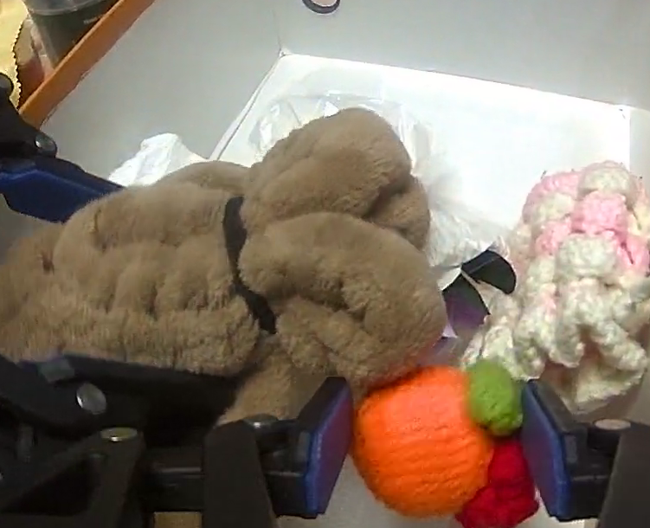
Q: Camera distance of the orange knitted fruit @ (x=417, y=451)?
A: 14.1 cm
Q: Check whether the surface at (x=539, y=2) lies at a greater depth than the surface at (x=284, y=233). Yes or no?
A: Yes
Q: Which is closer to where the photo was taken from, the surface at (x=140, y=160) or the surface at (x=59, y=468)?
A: The surface at (x=59, y=468)
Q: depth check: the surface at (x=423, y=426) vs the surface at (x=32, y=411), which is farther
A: The surface at (x=423, y=426)
